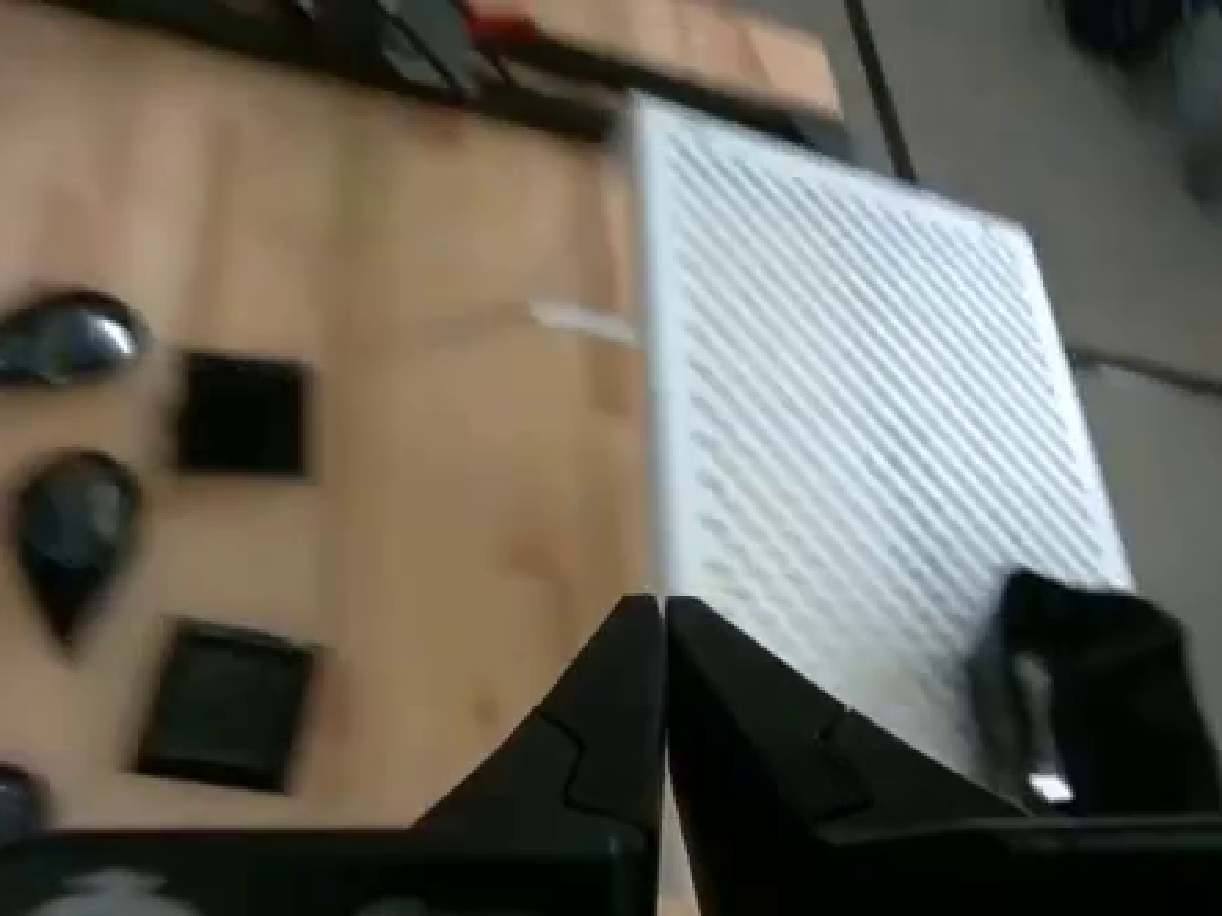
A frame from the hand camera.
What's the straight distance from the white perforated rack @ [873, 467] over to the black raised-rim square dish @ [235, 674]? Answer: 27.3cm
The white perforated rack is how far from the camera? Answer: 35.3cm
I'm about to grab the black raised-rim square dish @ [235, 674]. How wide is it? Answer: 5.7cm
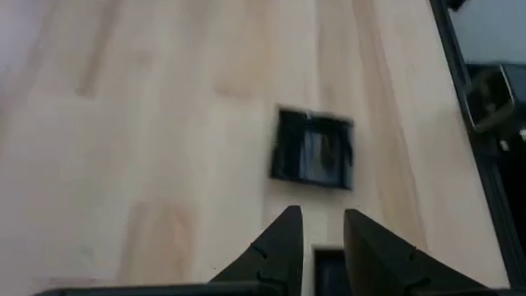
The small black square plate @ [311, 161] is how far from the camera? Answer: 23.3cm
I'm about to grab the small black square plate @ [311, 161]. How wide is it? Answer: 5.8cm
